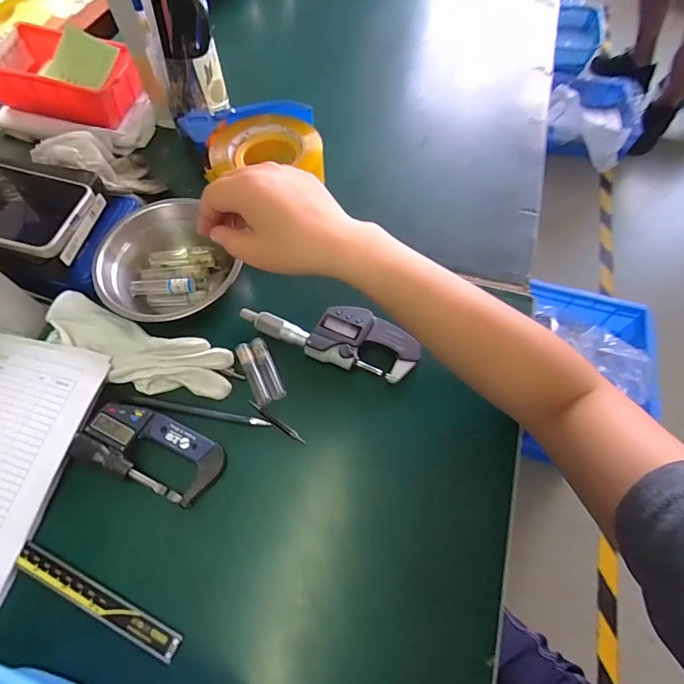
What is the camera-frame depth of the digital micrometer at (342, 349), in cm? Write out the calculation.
Edges: (241, 309), (418, 363)
Physical size across the view ≈ 16.2 cm
Apparent size = √((418 - 241)² + (363 - 309)²) = 185 px
Focal length ≈ 410 px
Depth = focal length × physical size / apparent size = 410 × 16.2 / 185 = 35.9 cm
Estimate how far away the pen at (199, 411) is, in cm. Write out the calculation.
Edges: (129, 399), (271, 425)
Physical size across the view ≈ 12.2 cm
Apparent size = √((271 - 129)² + (425 - 399)²) = 144 px
Depth = focal length × physical size / apparent size = 410 × 12.2 / 144 = 34.7 cm
